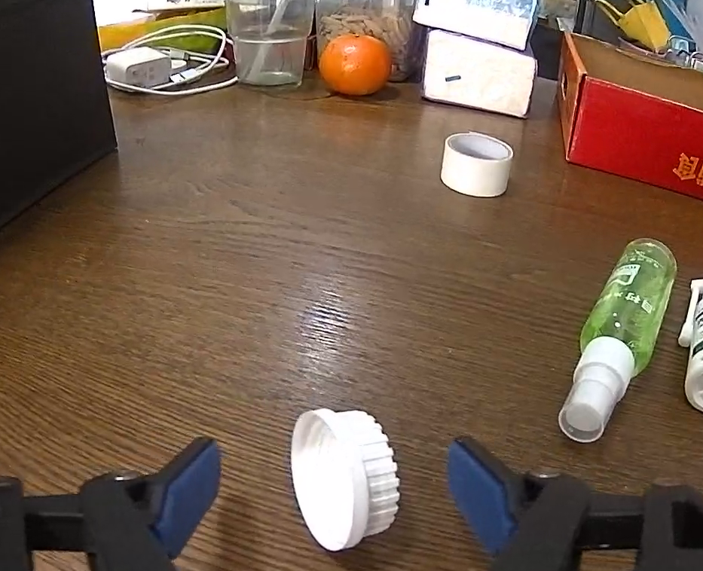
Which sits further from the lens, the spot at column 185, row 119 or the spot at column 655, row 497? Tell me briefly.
Farther: the spot at column 185, row 119
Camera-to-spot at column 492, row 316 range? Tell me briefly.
251 mm, roughly.
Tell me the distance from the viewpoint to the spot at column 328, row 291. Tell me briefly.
258 mm or so.
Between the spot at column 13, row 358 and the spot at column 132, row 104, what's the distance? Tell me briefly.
Roughly 323 mm in a straight line.
